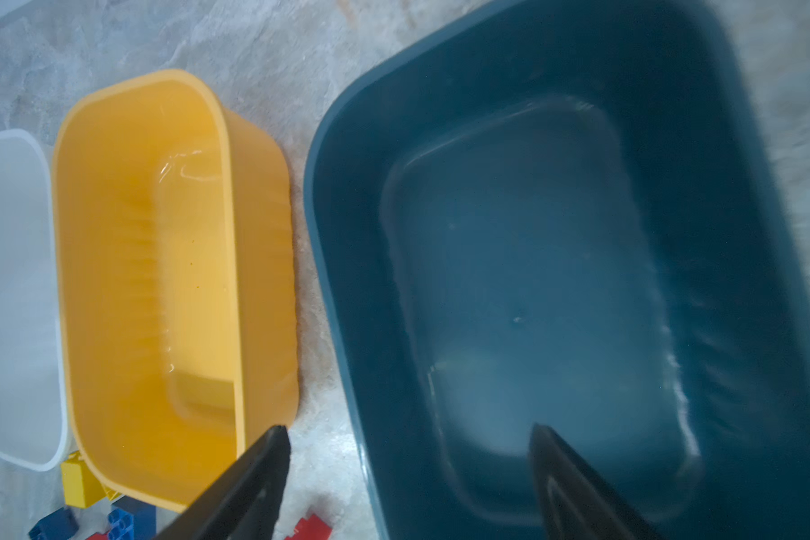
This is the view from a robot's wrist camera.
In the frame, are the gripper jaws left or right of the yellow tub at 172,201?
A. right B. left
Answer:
A
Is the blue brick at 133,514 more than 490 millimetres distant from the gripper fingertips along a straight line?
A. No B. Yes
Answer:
A
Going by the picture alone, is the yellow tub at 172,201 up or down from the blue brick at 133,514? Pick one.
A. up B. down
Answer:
A
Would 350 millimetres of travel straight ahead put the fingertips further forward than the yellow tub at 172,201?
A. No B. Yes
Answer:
B
